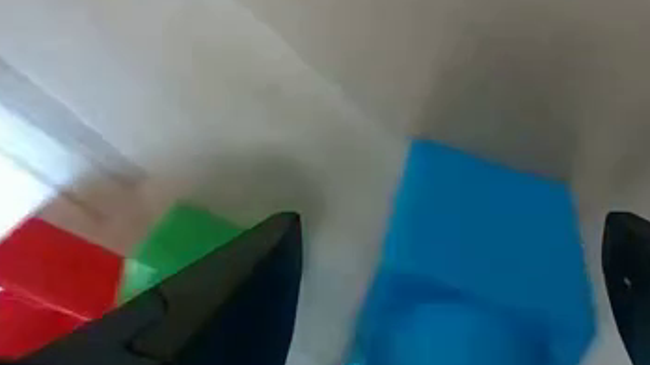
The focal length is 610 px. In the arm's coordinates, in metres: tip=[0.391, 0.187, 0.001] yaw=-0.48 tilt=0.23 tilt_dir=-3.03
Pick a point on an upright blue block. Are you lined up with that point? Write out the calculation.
Upright blue block: pixel (466, 291)
Spot straight below the gripper: (460, 242)
Offset right in the image ≈ 0.003 m
Offset up in the image ≈ 0.009 m (as if seen from straight overhead; perspective puts the point's pixel below the landing spot)
Image right, in the arm's axes = (cos(yaw), sin(yaw)) = (cos(-0.48), sin(-0.48)) = (0.887, -0.462)
Image up, in the arm's axes = (-sin(yaw), cos(yaw)) = (0.462, 0.887)
Move = offset right · image right + offset up · image up = 0.003 · (0.887, -0.462) + 0.009 · (0.462, 0.887) = (0.007, 0.007) m
New position = tip + move = (0.391, 0.187) + (0.007, 0.007) = (0.398, 0.194) m
Length of the move = √(0.007² + 0.007²) = 0.010 m
Lined up (within 0.02 m)? 0.010 < 0.02, so yes
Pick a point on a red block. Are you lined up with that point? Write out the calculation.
Red block: pixel (38, 282)
Spot straight below the gripper: (460, 242)
Offset right in the image ≈ -0.086 m
Offset up in the image ≈ -0.015 m
Image right, in the arm's axes = (cos(yaw), sin(yaw)) = (cos(-0.48), sin(-0.48)) = (0.887, -0.462)
Image up, in the arm's axes = (-sin(yaw), cos(yaw)) = (0.462, 0.887)
Move = offset right · image right + offset up · image up = -0.086 · (0.887, -0.462) + (-0.015) · (0.462, 0.887) = (-0.083, 0.026) m
New position = tip + move = (0.391, 0.187) + (-0.083, 0.026) = (0.308, 0.213) m
Length of the move = √((-0.083)² + 0.026²) = 0.087 m
Lined up (within 0.02 m)? 0.087 ≥ 0.02, so no
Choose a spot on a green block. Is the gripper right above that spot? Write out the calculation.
Green block: pixel (187, 244)
Spot straight below the gripper: (460, 242)
Offset right in the image ≈ -0.053 m
Offset up in the image ≈ -0.006 m
Image right, in the arm's axes = (cos(yaw), sin(yaw)) = (cos(-0.48), sin(-0.48)) = (0.887, -0.462)
Image up, in the arm's axes = (-sin(yaw), cos(yaw)) = (0.462, 0.887)
Move = offset right · image right + offset up · image up = -0.053 · (0.887, -0.462) + (-0.006) · (0.462, 0.887) = (-0.050, 0.019) m
New position = tip + move = (0.391, 0.187) + (-0.050, 0.019) = (0.341, 0.206) m
Length of the move = √((-0.050)² + 0.019²) = 0.053 m
Lined up (within 0.02 m)? 0.053 ≥ 0.02, so no
